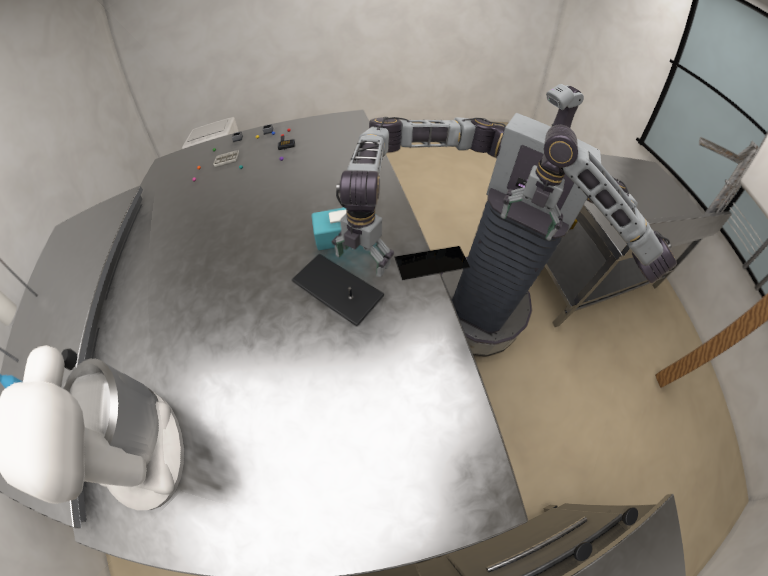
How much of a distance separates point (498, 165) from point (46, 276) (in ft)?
7.31

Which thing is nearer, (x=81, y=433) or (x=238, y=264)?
(x=81, y=433)

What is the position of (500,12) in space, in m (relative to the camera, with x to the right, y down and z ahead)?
(1.324, -3.131, 2.205)

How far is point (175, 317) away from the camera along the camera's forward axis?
868 mm

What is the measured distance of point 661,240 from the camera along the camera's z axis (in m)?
0.50

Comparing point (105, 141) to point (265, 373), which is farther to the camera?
point (105, 141)

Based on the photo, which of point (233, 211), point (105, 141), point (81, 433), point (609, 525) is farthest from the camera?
point (105, 141)

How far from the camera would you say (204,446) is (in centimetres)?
64.7

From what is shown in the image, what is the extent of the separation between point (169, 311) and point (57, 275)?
35.49 inches

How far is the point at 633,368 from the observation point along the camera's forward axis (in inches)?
63.18

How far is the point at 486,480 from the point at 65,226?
2.44m

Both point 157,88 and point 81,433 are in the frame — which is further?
point 157,88

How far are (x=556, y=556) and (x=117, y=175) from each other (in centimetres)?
393.0

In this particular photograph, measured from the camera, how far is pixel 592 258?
177.1cm

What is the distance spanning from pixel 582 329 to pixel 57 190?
13.011 feet

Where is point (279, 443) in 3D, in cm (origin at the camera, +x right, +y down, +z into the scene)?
(-27.0, 40.3, 67.4)

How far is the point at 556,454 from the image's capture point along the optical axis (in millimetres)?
1345

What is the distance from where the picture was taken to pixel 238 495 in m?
0.58

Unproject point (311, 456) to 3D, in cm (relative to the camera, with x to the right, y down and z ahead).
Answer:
(-18.3, 42.5, 66.1)

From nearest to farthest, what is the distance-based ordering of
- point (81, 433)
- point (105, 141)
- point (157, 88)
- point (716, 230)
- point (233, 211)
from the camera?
1. point (81, 433)
2. point (233, 211)
3. point (716, 230)
4. point (105, 141)
5. point (157, 88)

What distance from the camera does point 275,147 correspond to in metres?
1.46

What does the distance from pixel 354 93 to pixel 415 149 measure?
985mm

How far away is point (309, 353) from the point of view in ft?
2.69
